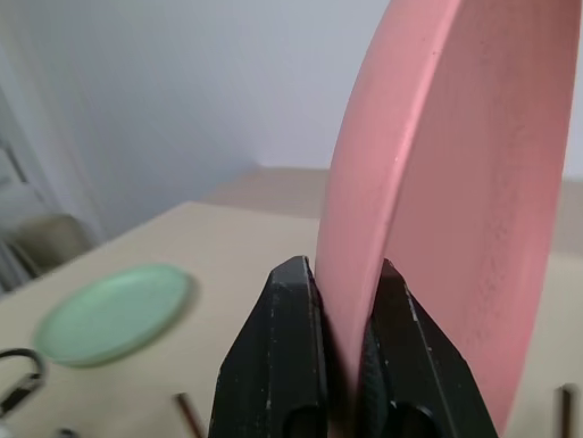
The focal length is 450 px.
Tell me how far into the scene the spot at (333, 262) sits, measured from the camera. 71 mm
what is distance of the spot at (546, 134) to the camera 186 mm
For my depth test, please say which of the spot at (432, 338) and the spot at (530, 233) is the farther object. the spot at (530, 233)
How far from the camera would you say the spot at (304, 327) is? 64 mm
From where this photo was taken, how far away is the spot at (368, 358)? 63 mm
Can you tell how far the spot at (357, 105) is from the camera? 74 mm
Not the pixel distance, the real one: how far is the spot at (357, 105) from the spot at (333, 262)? 26 mm
